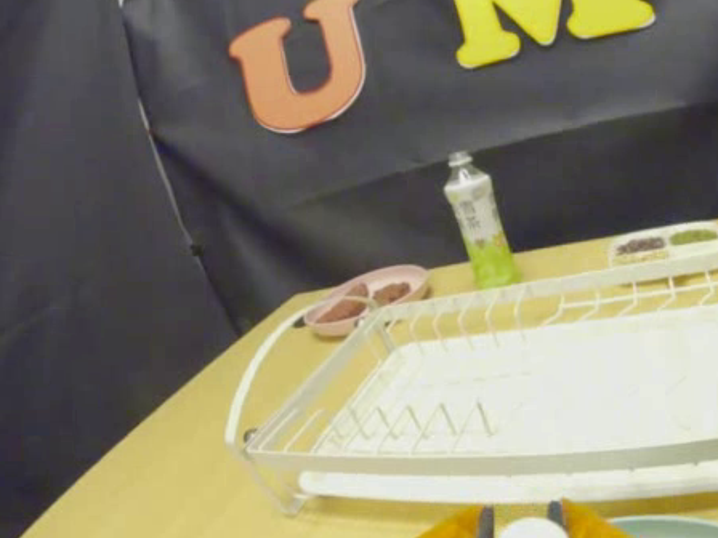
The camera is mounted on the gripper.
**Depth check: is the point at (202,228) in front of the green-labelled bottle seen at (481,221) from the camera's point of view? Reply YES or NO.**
NO.

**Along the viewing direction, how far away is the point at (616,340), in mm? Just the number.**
419

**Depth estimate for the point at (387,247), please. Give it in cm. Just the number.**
99.9

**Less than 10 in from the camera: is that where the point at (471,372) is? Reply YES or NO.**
NO.

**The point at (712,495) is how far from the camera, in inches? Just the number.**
8.5

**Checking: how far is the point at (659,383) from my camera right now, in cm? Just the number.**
33.6

